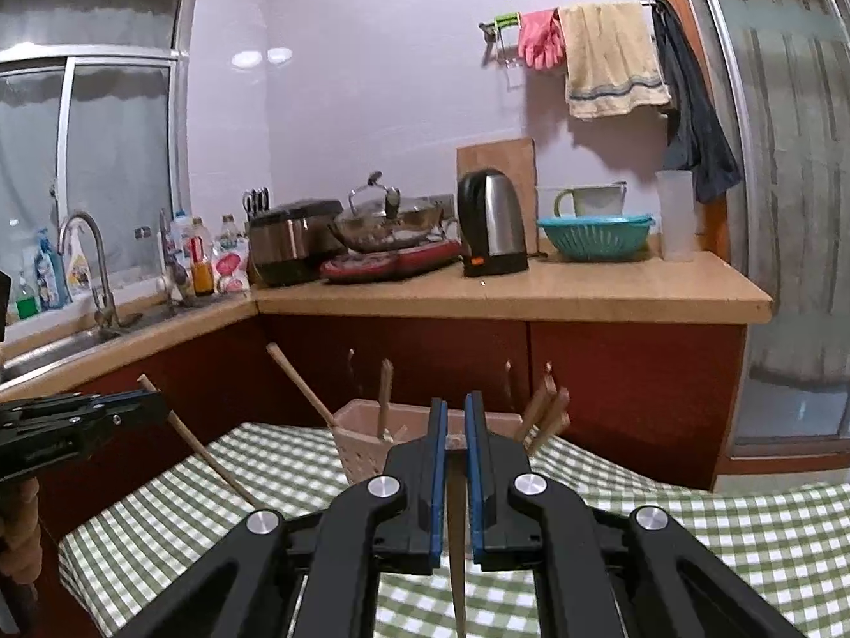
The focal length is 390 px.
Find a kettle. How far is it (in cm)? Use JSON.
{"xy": [492, 226], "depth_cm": 79.8}
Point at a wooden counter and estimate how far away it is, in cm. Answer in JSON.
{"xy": [516, 296], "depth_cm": 62.8}
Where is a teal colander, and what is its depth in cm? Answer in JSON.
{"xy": [596, 239], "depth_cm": 82.7}
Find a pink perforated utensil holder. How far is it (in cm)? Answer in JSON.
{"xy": [363, 446], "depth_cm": 34.5}
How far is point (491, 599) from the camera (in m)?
0.289
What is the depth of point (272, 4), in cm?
135.4
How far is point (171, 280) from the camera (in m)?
1.079
